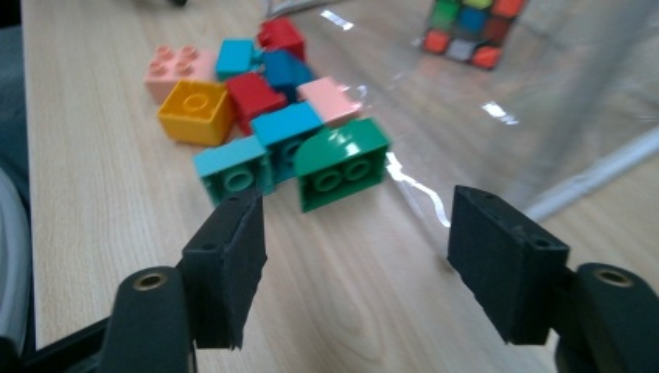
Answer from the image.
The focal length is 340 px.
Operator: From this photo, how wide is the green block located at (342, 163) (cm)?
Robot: around 4.6 cm
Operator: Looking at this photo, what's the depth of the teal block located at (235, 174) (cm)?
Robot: around 15.8 cm
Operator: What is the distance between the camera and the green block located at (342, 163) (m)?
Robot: around 0.165 m
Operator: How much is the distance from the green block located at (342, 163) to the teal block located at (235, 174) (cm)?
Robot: around 5.1 cm
